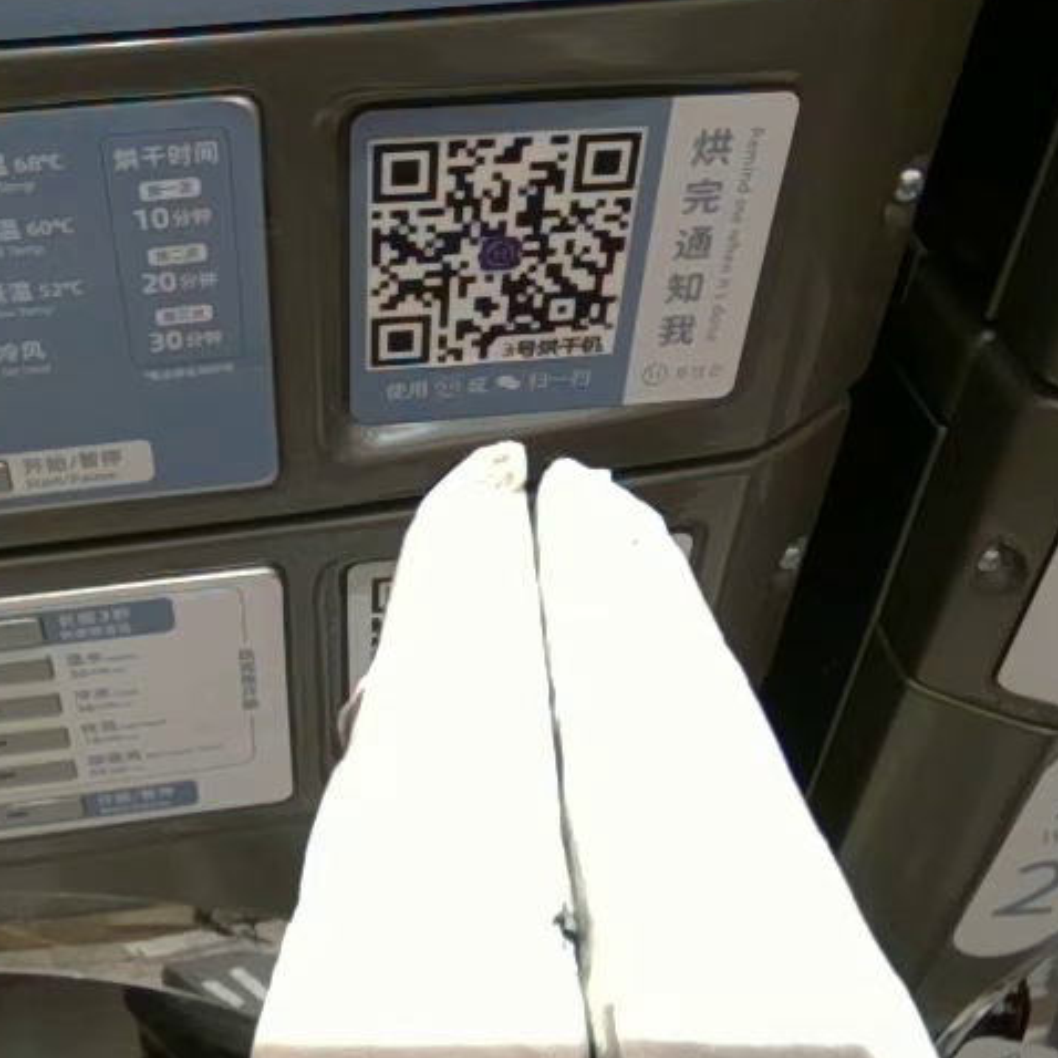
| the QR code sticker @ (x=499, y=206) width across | 62 millimeters |
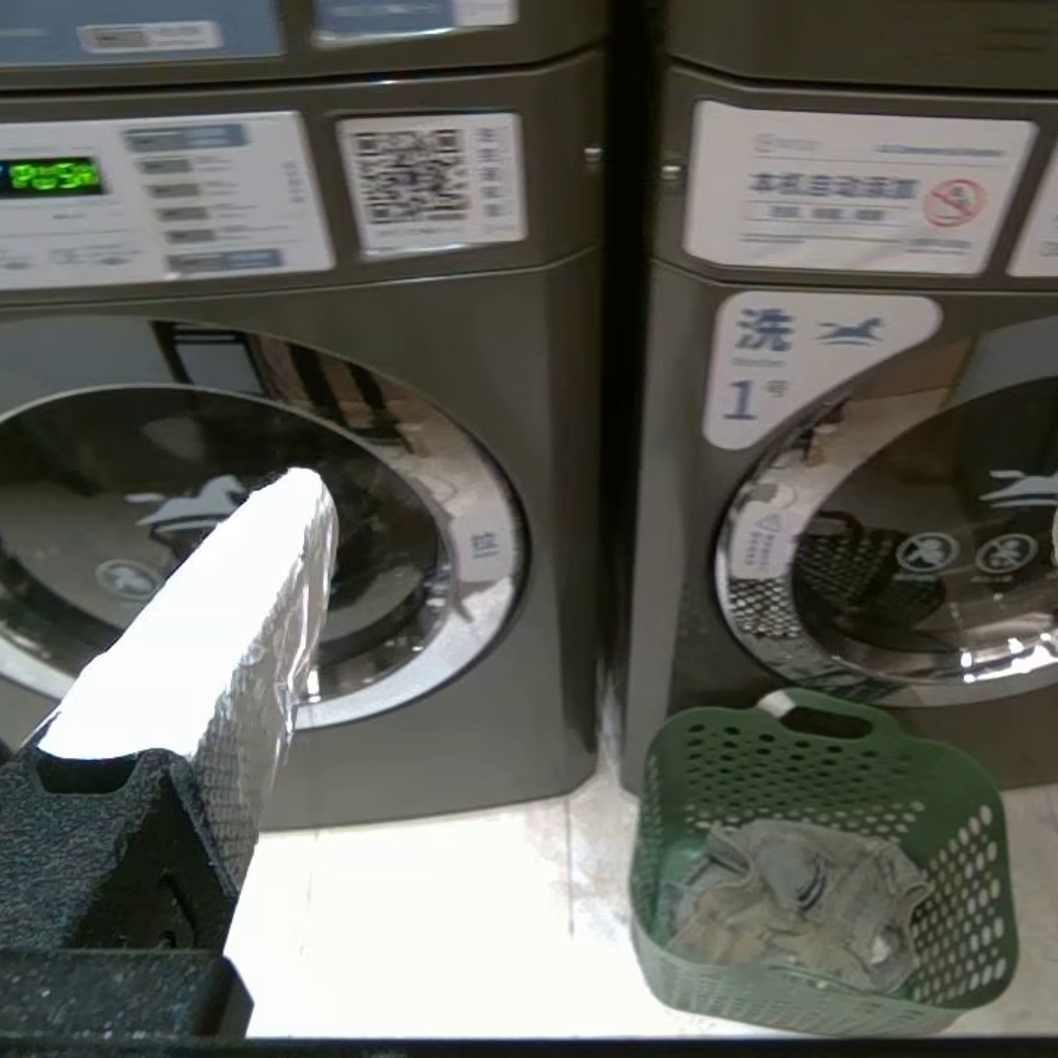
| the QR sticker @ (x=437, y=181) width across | 102 millimeters |
